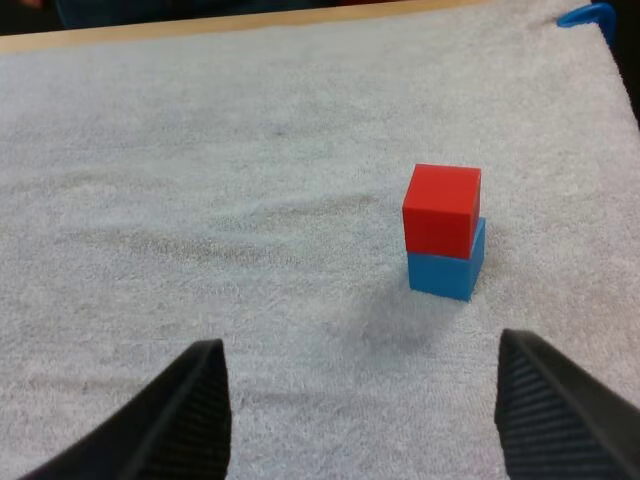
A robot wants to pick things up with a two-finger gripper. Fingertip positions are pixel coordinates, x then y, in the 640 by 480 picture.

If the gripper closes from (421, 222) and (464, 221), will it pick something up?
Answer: No

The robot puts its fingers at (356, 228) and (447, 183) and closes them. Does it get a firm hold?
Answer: No

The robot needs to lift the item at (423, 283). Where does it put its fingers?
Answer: [[394, 216], [493, 230]]

